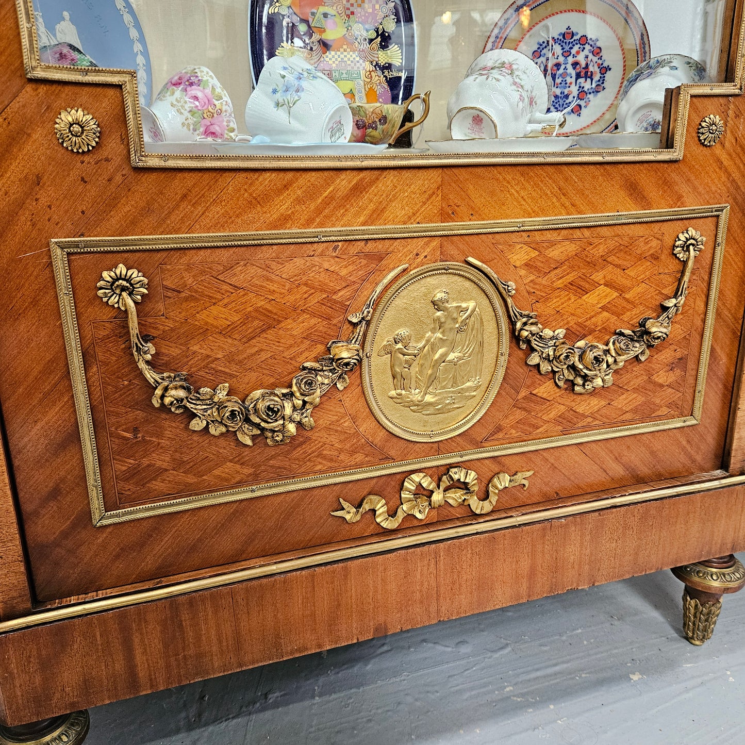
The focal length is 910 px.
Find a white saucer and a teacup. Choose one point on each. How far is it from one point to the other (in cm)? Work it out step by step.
White saucer: at (503, 145), depth ≈ 80.6 cm
Teacup: at (501, 98), depth ≈ 86.1 cm
Difference across the image ≈ 5.8 cm
Depth difference = 86.1 − 80.6 = 5.5 cm
Straight-line distance = √(difference across the image² + depth difference²) = √(5.8² + 5.5²) = 8.0 cm
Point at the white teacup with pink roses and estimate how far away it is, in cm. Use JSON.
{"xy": [190, 110], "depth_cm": 80.0}
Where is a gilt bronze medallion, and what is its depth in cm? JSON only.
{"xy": [435, 351], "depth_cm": 80.0}
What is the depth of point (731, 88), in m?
0.81
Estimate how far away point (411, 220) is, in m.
0.76
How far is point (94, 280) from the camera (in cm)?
69.8
